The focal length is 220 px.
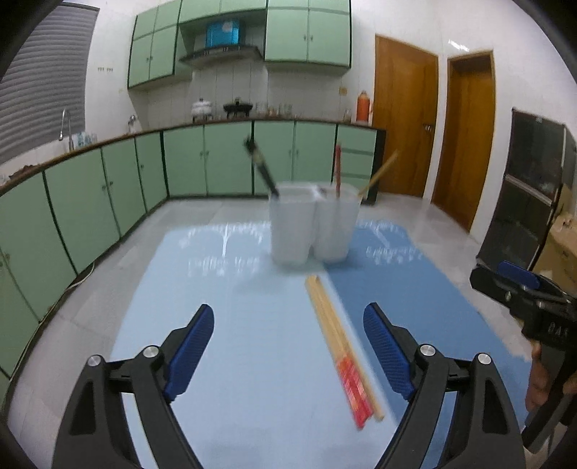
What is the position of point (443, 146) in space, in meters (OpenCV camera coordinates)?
(1.915, -1.222, 2.023)

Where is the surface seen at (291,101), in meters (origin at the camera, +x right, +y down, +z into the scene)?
(0.031, -1.551, 2.024)

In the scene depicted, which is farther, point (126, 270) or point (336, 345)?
point (126, 270)

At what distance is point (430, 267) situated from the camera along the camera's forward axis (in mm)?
388

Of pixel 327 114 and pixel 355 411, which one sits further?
pixel 327 114

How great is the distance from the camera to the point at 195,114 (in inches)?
71.12

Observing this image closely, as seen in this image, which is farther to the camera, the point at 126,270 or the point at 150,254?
the point at 150,254

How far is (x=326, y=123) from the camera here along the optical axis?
66.51 inches

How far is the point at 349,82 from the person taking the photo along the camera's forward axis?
187.0cm

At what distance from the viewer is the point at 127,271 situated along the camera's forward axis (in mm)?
1090

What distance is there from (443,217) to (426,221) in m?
0.450

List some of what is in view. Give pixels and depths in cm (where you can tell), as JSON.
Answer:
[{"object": "white two-cup holder", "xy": [310, 226], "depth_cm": 35.5}, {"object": "pale stick", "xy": [379, 173]}, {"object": "blue mat", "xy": [234, 361], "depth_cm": 22.3}, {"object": "red-ended stick", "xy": [338, 170]}, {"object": "dark handle", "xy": [261, 170], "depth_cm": 28.0}]

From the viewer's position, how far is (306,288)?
335mm

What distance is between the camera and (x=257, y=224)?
500 millimetres

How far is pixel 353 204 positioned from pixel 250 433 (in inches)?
13.21

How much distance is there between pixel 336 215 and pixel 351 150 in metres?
1.738

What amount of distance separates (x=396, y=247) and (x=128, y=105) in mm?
2794

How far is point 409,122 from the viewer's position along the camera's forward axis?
6.749 feet
